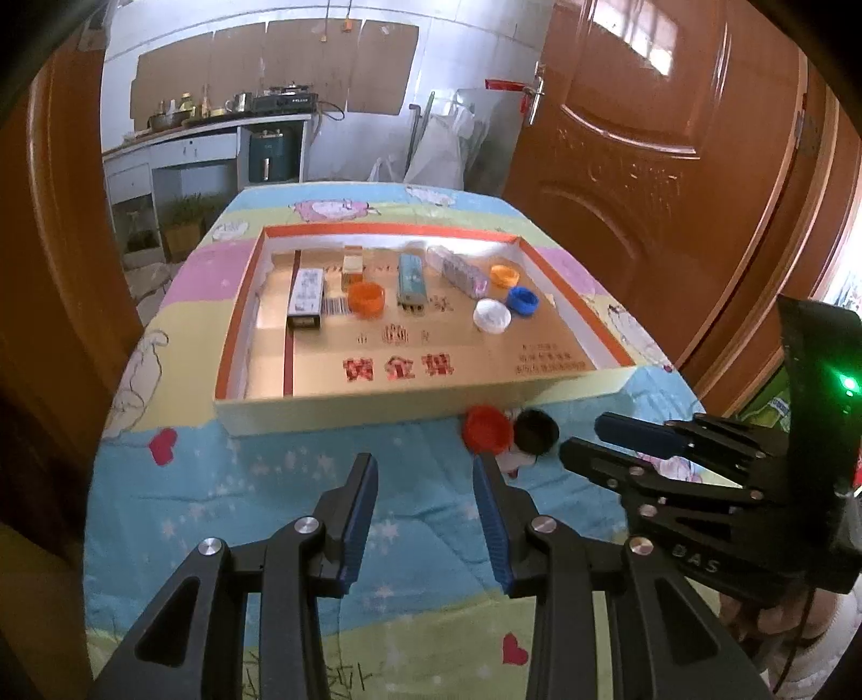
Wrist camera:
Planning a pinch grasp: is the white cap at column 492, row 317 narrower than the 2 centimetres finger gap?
No
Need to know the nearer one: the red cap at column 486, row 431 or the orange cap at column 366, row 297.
The red cap
